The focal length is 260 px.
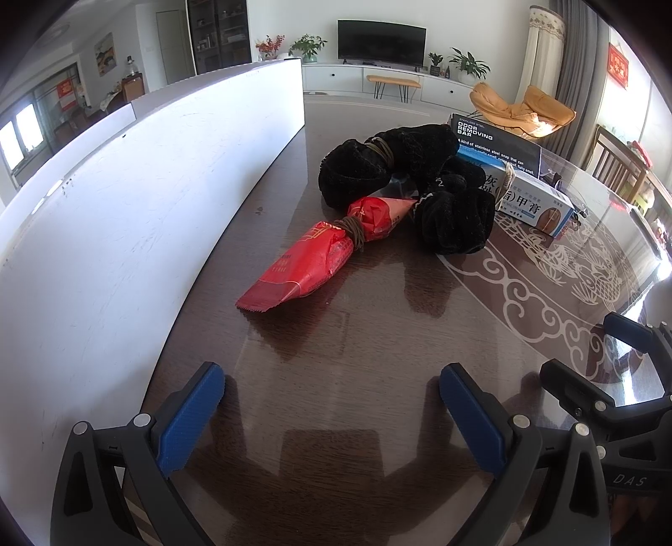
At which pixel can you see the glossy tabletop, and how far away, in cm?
(337, 379), 11.5 cm

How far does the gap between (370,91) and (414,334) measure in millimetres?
2834

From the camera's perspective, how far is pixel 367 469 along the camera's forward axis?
9.0 cm

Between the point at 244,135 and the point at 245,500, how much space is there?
0.228 meters

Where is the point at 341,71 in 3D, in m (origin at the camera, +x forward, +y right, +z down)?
(1.912, 0.120, -2.229)

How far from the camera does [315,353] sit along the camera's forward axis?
0.122 metres

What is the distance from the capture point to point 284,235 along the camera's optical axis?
17.0 centimetres

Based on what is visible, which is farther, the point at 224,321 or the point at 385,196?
the point at 385,196

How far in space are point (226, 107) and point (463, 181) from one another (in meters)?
0.163

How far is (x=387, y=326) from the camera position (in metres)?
0.130

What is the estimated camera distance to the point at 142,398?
0.100m

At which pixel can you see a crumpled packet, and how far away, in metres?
[317,257], 0.124 metres

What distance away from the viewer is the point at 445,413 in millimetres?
103

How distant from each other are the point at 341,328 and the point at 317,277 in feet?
0.094

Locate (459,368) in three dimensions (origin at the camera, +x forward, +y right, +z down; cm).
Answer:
(9.7, 5.6, 3.3)

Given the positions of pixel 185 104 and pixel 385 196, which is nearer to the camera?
pixel 185 104

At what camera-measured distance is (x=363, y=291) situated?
0.470 ft

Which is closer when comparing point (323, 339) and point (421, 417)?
point (421, 417)

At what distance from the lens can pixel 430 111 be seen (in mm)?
383
